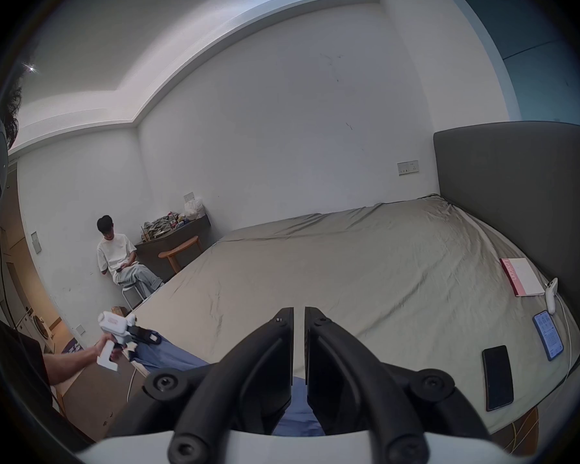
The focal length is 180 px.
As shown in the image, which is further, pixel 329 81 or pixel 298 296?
pixel 329 81

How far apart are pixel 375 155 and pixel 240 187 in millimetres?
1215

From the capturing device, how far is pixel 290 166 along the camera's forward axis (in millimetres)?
1455

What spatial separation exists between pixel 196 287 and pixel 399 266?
1.00 metres

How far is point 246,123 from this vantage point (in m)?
1.41

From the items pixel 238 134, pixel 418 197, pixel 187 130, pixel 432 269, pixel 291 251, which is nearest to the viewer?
pixel 432 269

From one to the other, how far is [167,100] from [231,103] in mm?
1031

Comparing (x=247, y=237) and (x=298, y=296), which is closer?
(x=298, y=296)

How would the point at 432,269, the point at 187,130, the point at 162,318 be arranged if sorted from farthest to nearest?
the point at 187,130
the point at 162,318
the point at 432,269

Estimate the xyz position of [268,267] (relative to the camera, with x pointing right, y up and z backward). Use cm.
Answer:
(-11.1, -17.9, -92.1)

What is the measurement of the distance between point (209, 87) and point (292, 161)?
3.921 feet

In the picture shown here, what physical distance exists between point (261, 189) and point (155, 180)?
1.63 meters

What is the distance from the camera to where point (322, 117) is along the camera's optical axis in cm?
122.2

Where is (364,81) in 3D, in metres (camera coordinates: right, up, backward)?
(0.549, 1.143, -1.009)

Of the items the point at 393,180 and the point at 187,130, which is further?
the point at 187,130

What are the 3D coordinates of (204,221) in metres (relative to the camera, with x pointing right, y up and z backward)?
(-0.935, 0.112, -1.879)

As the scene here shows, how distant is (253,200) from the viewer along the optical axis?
1.68 meters

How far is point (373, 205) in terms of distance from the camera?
1370 millimetres

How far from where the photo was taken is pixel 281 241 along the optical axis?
1.20 m

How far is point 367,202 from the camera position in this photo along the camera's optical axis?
1.38m

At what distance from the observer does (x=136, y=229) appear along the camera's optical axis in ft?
6.06

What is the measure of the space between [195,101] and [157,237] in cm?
146.1

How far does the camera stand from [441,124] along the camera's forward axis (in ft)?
2.82
